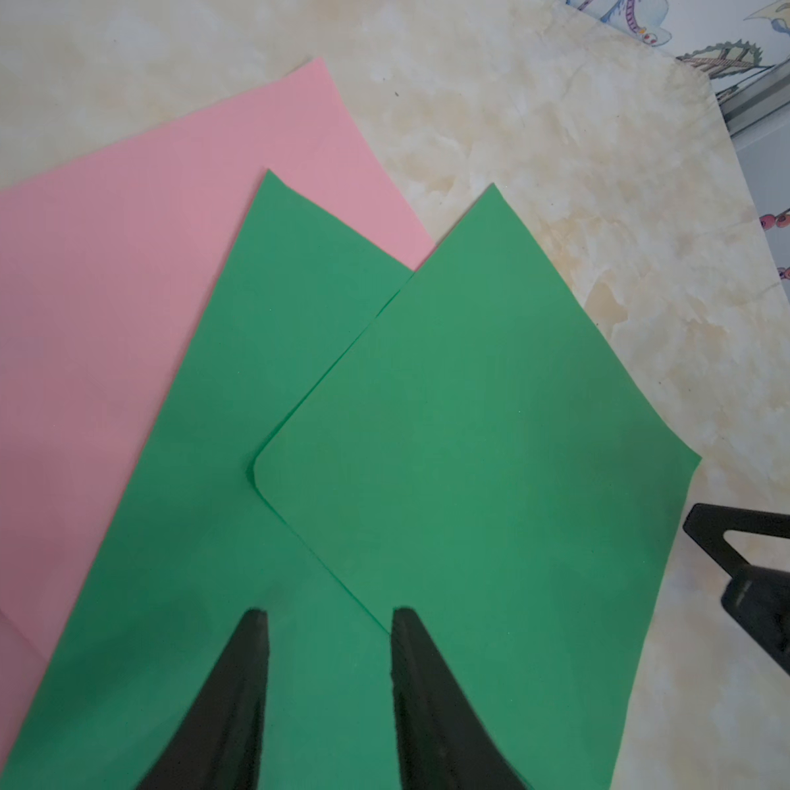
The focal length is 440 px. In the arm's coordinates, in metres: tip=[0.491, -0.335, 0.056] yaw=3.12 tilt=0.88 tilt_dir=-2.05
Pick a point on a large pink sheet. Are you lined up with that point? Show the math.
Large pink sheet: pixel (49, 307)
Where the gripper would land if lowered straight down: (267, 606)
Offset right in the picture ~ -0.066 m
Offset up in the picture ~ 0.076 m
Picture right, in the arm's axes = (cos(yaw), sin(yaw)) = (cos(3.12), sin(3.12)) = (-1.000, 0.022)
Picture up, in the arm's axes = (-sin(yaw), cos(yaw)) = (-0.022, -1.000)
Move = offset right * picture right + offset up * picture up = -0.066 * (-1.000, 0.022) + 0.076 * (-0.022, -1.000) = (0.064, -0.077) m
Target = tip + move = (0.491, -0.335) + (0.064, -0.077) = (0.555, -0.412) m
Distance to move = sqrt(0.064**2 + (-0.077)**2) = 0.100 m
Lined up (within 0.02 m)? 0.100 >= 0.02, so no
